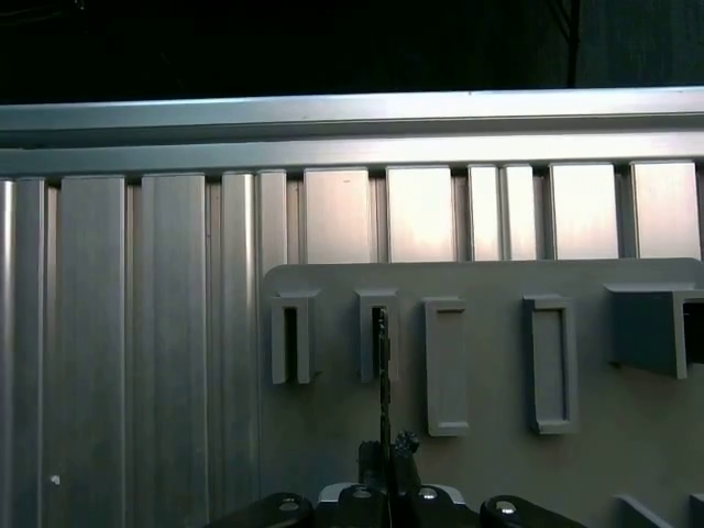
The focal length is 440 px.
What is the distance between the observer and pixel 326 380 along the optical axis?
0.653 ft

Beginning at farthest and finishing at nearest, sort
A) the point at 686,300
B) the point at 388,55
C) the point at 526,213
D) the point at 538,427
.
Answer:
the point at 388,55, the point at 526,213, the point at 538,427, the point at 686,300

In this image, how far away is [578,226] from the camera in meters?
0.207

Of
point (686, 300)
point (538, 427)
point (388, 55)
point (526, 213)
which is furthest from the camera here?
point (388, 55)

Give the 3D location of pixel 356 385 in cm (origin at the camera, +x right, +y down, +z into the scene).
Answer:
(0.3, 5.3, 19.8)

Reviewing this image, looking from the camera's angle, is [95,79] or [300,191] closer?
[300,191]

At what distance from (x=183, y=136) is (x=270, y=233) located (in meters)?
0.065

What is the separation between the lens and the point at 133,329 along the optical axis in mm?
205

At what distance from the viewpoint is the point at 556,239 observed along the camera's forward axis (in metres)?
0.207

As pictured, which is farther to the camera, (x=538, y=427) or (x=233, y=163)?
(x=233, y=163)

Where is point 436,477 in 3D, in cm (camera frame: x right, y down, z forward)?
(3.9, 9.5, 19.7)

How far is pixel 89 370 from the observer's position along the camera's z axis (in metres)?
0.204

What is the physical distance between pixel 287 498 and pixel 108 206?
0.552 feet

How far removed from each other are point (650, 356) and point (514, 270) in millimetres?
64

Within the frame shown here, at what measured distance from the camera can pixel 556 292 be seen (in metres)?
0.200

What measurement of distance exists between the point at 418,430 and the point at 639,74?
1187mm

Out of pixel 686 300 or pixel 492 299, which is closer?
pixel 686 300

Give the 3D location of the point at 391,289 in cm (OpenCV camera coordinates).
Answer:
(1.9, 0.9, 19.9)

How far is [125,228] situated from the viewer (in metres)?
0.209

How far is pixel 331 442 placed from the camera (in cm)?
19.8

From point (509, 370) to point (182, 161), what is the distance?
0.182 metres

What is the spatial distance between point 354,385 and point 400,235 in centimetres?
7.3

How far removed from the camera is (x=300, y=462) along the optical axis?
0.198 metres
